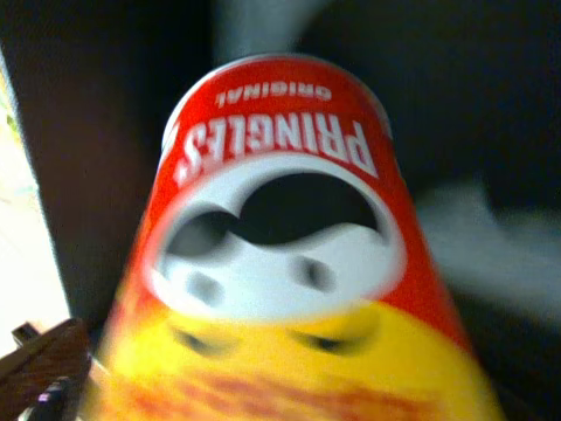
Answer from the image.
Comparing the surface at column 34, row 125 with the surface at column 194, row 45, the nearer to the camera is the surface at column 34, row 125.
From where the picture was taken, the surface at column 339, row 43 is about 12 centimetres away.
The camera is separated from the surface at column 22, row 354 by 7 centimetres.
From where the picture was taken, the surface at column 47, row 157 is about 10 centimetres away.
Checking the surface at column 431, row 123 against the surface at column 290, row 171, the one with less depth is the surface at column 290, row 171.
